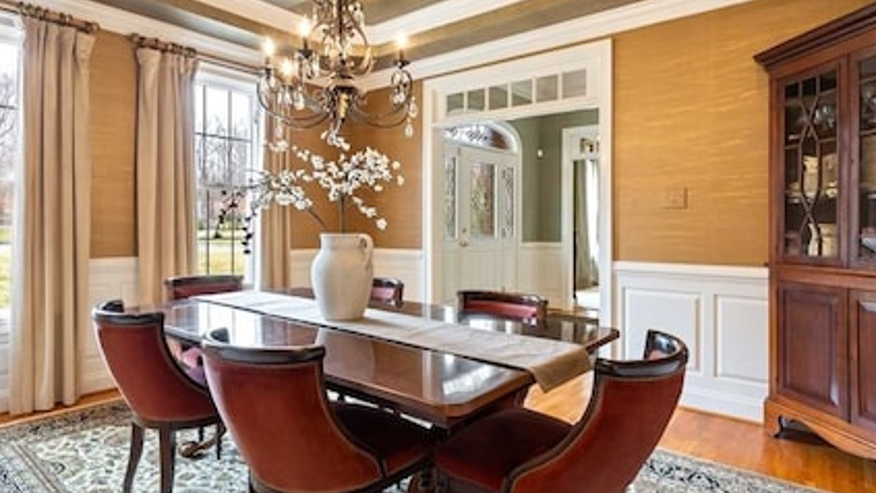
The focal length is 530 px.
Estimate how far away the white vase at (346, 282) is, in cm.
239.1
